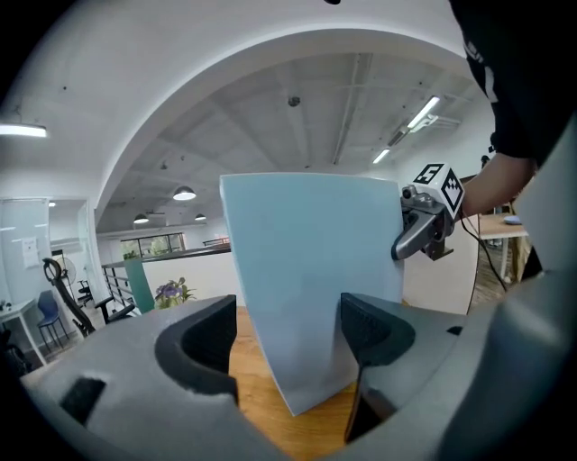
Query: please estimate depth for the spot at (x=355, y=152)
Report lengths in feet. Roughly is fine. Leave out the unit.
Result: 15
Query: Need depth of the spot at (x=309, y=140) from the camera. Report lengths in feet. Roughly is fine. Leave out the unit.
Result: 13
Query: Tell me the distance from the camera to the spot at (x=202, y=134). Report lengths in feet. Roughly is fine. Leave out the unit.
Result: 8
Query: How much distance separates the camera from the spot at (x=376, y=152) in feet? Roughly is fine. Leave out the unit.
Result: 15
Query: How far off is the spot at (x=258, y=117) from the spot at (x=376, y=152) in feet? Roughly is fine. Leave out the unit.
Result: 15
Query: Find the depth of the spot at (x=208, y=180). Report lengths in feet. Roughly is fine. Leave out the unit.
Result: 16
Query: How far back is the spot at (x=258, y=117) relative to the spot at (x=217, y=273), as seen by the camera in feet? Roughly is fine. Leave out the unit.
Result: 7
